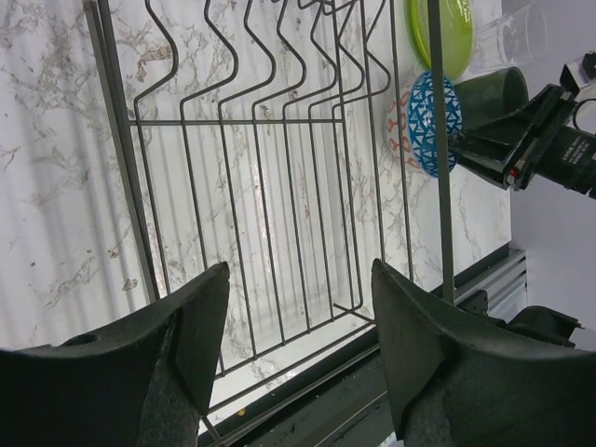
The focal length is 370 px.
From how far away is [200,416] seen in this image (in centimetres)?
11.1

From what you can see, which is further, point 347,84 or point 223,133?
point 347,84

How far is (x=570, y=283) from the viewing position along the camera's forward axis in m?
0.71

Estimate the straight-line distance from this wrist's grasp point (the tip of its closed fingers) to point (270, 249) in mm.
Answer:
187

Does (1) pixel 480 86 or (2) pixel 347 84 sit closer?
(2) pixel 347 84

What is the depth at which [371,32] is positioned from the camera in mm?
376

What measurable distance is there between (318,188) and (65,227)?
0.721 feet

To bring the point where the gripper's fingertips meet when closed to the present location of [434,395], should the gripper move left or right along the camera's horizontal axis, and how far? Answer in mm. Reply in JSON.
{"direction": "right", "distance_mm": 30}

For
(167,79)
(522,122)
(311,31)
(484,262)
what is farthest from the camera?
(484,262)

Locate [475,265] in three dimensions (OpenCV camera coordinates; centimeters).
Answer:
(29.4, 7.0, 62.1)

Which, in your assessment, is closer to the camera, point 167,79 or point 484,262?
point 167,79

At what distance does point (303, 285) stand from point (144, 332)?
0.29m

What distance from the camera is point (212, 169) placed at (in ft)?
0.96

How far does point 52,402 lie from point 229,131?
10.72 inches

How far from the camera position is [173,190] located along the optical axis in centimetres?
27.4

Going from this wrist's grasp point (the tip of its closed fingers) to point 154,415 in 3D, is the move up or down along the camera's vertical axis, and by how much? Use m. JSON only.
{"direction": "down", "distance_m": 0.022}

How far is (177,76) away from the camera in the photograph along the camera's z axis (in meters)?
0.27

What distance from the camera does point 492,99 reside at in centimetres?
45.4

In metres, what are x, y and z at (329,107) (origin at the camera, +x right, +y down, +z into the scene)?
(0.027, -0.120, 0.374)

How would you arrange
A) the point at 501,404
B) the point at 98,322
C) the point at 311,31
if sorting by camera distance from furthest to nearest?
the point at 311,31
the point at 98,322
the point at 501,404

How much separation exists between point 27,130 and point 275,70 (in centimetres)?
19.7

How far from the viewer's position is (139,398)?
7.0 cm

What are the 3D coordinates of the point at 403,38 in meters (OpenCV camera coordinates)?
(0.125, -0.232, 0.452)

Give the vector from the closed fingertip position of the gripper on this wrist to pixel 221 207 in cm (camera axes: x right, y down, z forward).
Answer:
(-6.6, -3.3, 15.1)

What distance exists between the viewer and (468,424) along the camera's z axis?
6.6 centimetres

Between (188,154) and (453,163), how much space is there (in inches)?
12.71
